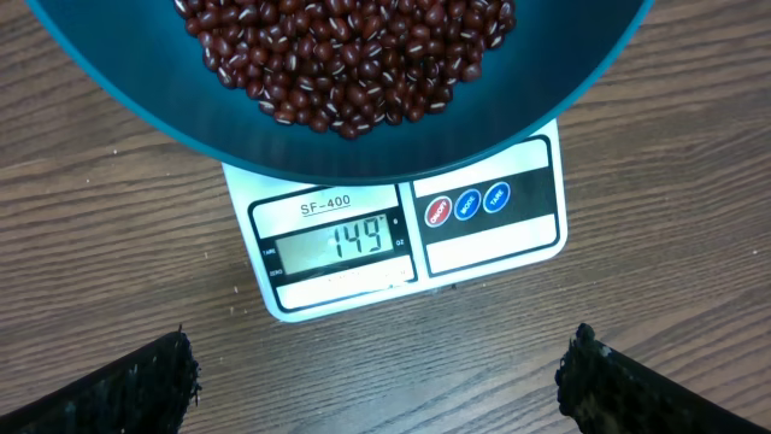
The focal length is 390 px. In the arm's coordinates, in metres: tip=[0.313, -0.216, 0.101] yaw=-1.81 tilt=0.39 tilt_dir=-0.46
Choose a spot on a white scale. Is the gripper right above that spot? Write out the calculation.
White scale: at (354, 246)
Where the gripper would land: (367, 272)
Error right in the picture: about -0.006 m
Error up in the picture: about 0.014 m
Picture right, in the arm's axes = (cos(yaw), sin(yaw)) = (cos(-1.81), sin(-1.81)) = (-0.237, -0.972)
Picture up, in the arm's axes = (-sin(yaw), cos(yaw)) = (0.972, -0.237)
Move = error right * picture right + error up * picture up = -0.006 * (-0.237, -0.972) + 0.014 * (0.972, -0.237) = (0.015, 0.003) m
Target = tip + move = (0.313, -0.216) + (0.015, 0.003) = (0.328, -0.213) m
Distance to move = sqrt(0.015^2 + 0.003^2) = 0.015 m
Lined up (within 0.02 m)? 0.015 < 0.02, so yes
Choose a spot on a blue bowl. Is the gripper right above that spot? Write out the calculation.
Blue bowl: at (124, 36)
Where the gripper would land: (367, 272)
Error right in the picture: about -0.072 m
Error up in the picture: about 0.083 m
Picture right, in the arm's axes = (cos(yaw), sin(yaw)) = (cos(-1.81), sin(-1.81)) = (-0.237, -0.972)
Picture up, in the arm's axes = (-sin(yaw), cos(yaw)) = (0.972, -0.237)
Move = error right * picture right + error up * picture up = -0.072 * (-0.237, -0.972) + 0.083 * (0.972, -0.237) = (0.098, 0.050) m
Target = tip + move = (0.313, -0.216) + (0.098, 0.050) = (0.411, -0.166) m
Distance to move = sqrt(0.098^2 + 0.050^2) = 0.110 m
Lined up (within 0.02 m)? 0.110 >= 0.02, so no
